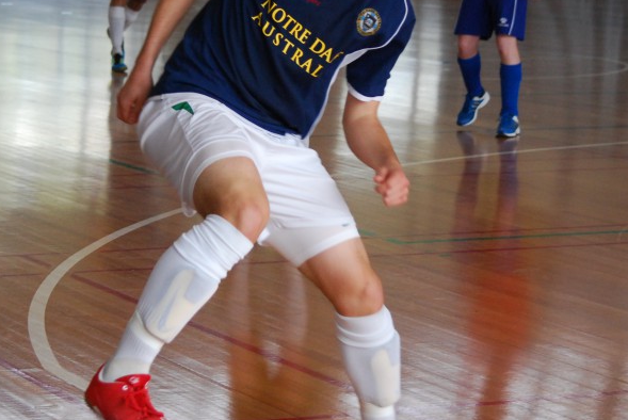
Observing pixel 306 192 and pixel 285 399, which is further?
pixel 285 399

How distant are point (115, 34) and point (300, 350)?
23.3ft

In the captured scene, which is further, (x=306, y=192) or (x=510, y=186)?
(x=510, y=186)

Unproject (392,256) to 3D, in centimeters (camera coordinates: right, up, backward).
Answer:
(29, -17, -553)

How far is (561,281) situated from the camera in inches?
207

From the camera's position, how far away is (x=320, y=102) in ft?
11.0

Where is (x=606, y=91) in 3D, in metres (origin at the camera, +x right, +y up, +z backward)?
(2.09, 0.85, -10.71)

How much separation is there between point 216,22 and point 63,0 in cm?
1480

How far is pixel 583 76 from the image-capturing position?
1156 cm

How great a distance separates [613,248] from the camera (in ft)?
19.1

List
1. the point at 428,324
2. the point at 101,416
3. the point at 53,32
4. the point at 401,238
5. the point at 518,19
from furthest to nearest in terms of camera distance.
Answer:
1. the point at 53,32
2. the point at 518,19
3. the point at 401,238
4. the point at 428,324
5. the point at 101,416

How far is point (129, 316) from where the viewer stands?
14.9 ft

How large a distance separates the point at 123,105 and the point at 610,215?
3.58 m

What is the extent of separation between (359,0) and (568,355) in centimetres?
158

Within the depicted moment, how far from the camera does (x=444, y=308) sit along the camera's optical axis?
483 centimetres

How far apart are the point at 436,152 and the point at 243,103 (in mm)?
4764

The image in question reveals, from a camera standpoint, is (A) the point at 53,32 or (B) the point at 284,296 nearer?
(B) the point at 284,296

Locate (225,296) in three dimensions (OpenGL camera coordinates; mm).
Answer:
(-291, -286, -4901)

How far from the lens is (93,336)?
4321 millimetres

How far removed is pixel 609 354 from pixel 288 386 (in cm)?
104

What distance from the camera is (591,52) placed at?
13.4m

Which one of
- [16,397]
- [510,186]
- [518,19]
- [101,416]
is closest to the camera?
[101,416]

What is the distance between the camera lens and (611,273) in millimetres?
5405
